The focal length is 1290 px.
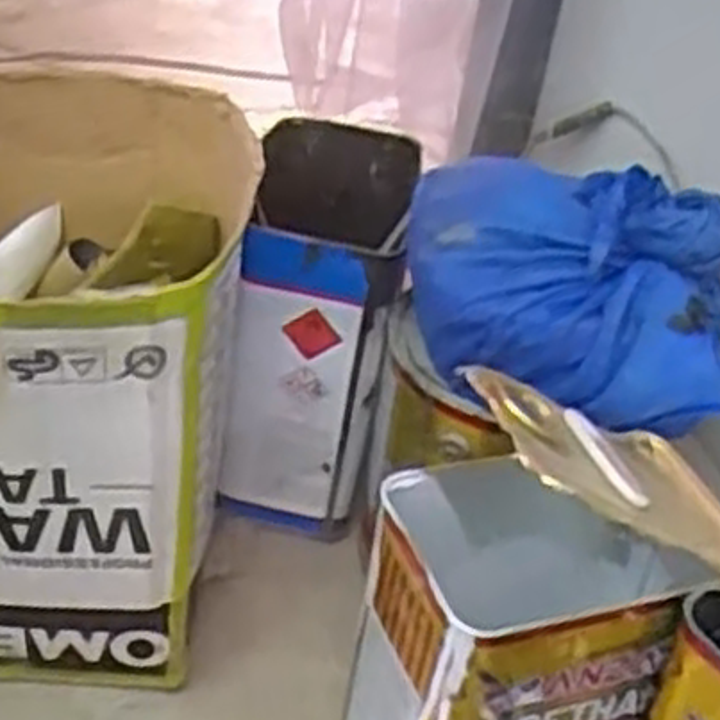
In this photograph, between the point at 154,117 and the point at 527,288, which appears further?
the point at 154,117

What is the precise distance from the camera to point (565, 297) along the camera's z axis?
699 millimetres

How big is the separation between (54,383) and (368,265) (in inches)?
8.74

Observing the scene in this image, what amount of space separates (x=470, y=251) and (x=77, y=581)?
0.964ft

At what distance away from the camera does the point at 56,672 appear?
0.799 meters

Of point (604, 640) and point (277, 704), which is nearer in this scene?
point (604, 640)

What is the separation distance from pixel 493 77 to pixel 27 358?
0.447 meters

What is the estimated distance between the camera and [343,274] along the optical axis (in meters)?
0.782

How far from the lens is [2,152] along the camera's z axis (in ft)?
2.643

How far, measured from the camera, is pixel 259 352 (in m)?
0.831

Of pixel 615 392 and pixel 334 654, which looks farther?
pixel 334 654

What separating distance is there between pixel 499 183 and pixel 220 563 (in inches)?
13.57

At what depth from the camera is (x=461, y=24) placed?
3.496ft

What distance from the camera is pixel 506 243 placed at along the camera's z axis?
2.343 feet

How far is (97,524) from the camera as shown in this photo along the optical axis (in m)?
0.711

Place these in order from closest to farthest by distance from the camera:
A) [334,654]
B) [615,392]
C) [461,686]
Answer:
[461,686], [615,392], [334,654]

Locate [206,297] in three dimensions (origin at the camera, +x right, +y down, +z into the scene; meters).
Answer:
(-0.080, -0.032, 0.663)

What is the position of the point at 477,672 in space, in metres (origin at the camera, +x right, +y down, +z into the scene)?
(0.053, 0.141, 0.592)

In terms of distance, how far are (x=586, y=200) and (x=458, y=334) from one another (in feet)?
0.350

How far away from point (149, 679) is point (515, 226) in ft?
1.178

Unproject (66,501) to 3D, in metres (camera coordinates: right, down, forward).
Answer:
(-0.160, 0.077, 0.696)

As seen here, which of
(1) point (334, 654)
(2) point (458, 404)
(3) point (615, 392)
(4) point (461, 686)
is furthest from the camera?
(1) point (334, 654)

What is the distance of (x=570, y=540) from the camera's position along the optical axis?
727 millimetres
